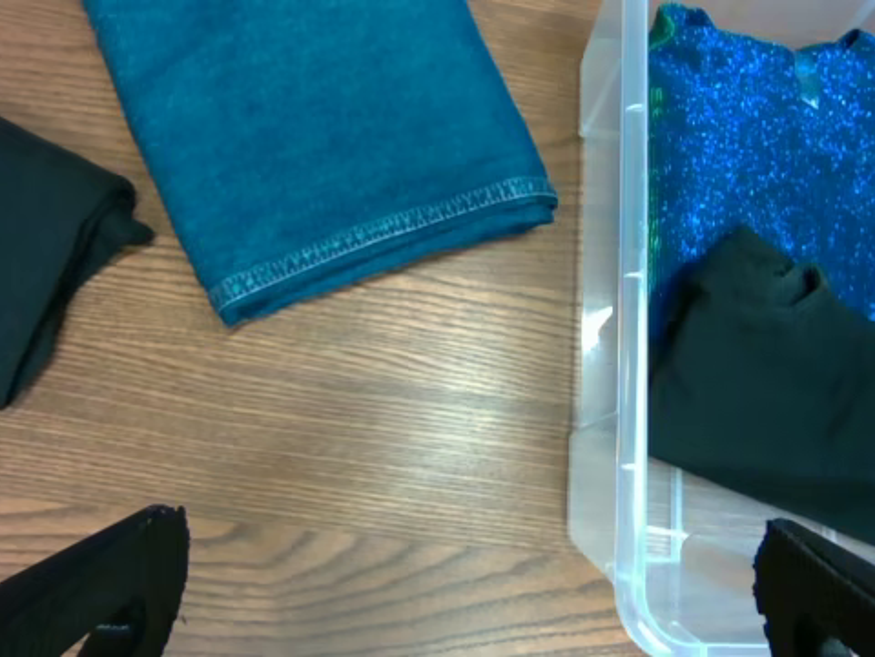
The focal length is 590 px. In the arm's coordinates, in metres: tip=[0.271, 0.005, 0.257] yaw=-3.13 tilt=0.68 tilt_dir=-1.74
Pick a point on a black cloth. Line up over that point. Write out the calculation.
Black cloth: at (6, 212)
Spot straight below the gripper: (403, 478)
Offset right in the image ≈ -0.216 m
Offset up in the image ≈ 0.138 m
Image right, in the arm's axes = (cos(yaw), sin(yaw)) = (cos(-3.13), sin(-3.13)) = (-1.000, -0.012)
Image up, in the arm's axes = (-sin(yaw), cos(yaw)) = (0.012, -1.000)
Move = offset right × image right + offset up × image up = -0.216 × (-1.000, -0.012) + 0.138 × (0.012, -1.000) = (0.218, -0.135) m
Target = tip + move = (0.271, 0.005) + (0.218, -0.135) = (0.489, -0.130) m
Distance to move = √(0.218² + (-0.135)²) = 0.256 m
Already lined up (within 0.02 m)? 0.256 ≥ 0.02, so no
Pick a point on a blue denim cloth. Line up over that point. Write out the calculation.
Blue denim cloth: at (330, 130)
Spot straight below the gripper: (403, 478)
Offset right in the image ≈ -0.049 m
Offset up in the image ≈ 0.192 m
Image right, in the arm's axes = (cos(yaw), sin(yaw)) = (cos(-3.13), sin(-3.13)) = (-1.000, -0.012)
Image up, in the arm's axes = (-sin(yaw), cos(yaw)) = (0.012, -1.000)
Move = offset right × image right + offset up × image up = -0.049 × (-1.000, -0.012) + 0.192 × (0.012, -1.000) = (0.051, -0.191) m
Target = tip + move = (0.271, 0.005) + (0.051, -0.191) = (0.322, -0.186) m
Distance to move = √(0.051² + (-0.191)²) = 0.198 m
Already lined up (within 0.02 m)? 0.198 ≥ 0.02, so no
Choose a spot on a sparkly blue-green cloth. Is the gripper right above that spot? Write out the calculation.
Sparkly blue-green cloth: at (781, 137)
Spot straight below the gripper: (403, 478)
Offset right in the image ≈ 0.245 m
Offset up in the image ≈ 0.224 m
Image right, in the arm's axes = (cos(yaw), sin(yaw)) = (cos(-3.13), sin(-3.13)) = (-1.000, -0.012)
Image up, in the arm's axes = (-sin(yaw), cos(yaw)) = (0.012, -1.000)
Move = offset right × image right + offset up × image up = 0.245 × (-1.000, -0.012) + 0.224 × (0.012, -1.000) = (-0.242, -0.227) m
Target = tip + move = (0.271, 0.005) + (-0.242, -0.227) = (0.029, -0.222) m
Distance to move = √((-0.242)² + (-0.227)²) = 0.332 m
Lined up (within 0.02 m)? 0.332 ≥ 0.02, so no
